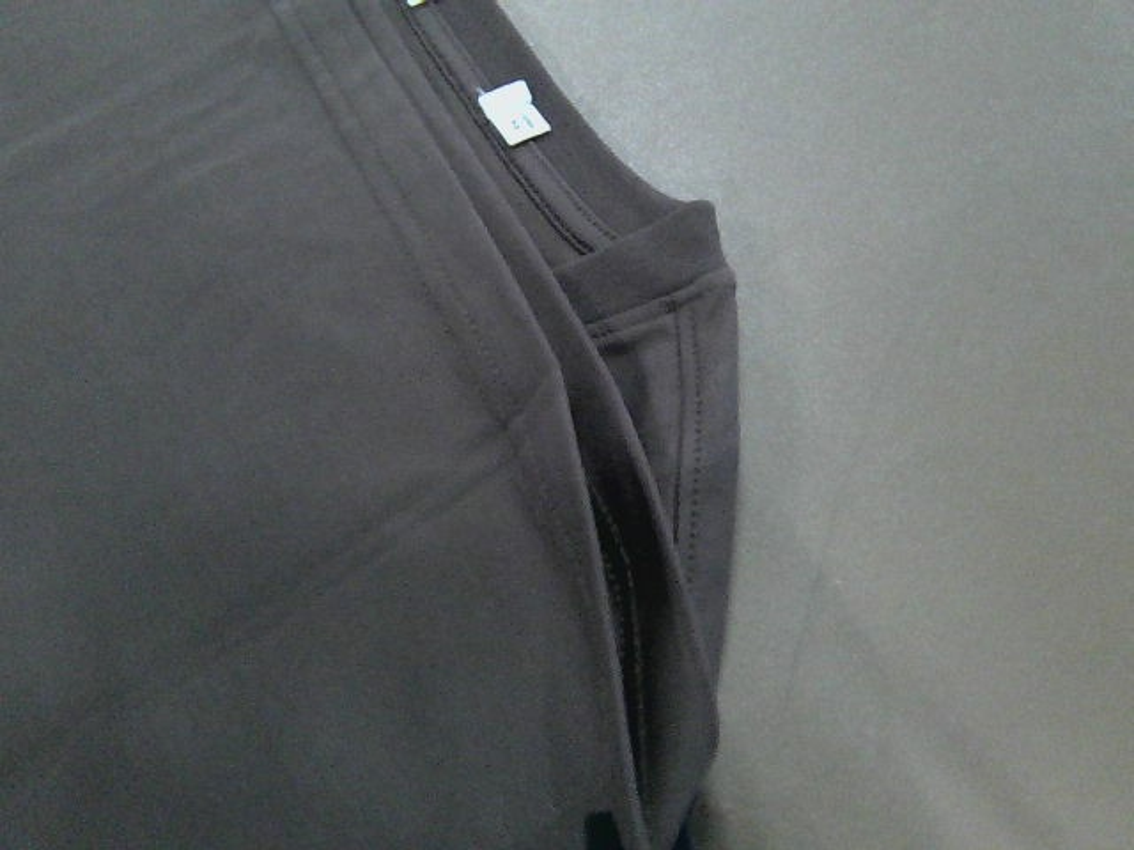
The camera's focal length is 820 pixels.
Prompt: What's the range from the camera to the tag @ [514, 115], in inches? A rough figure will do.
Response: ~8 in.

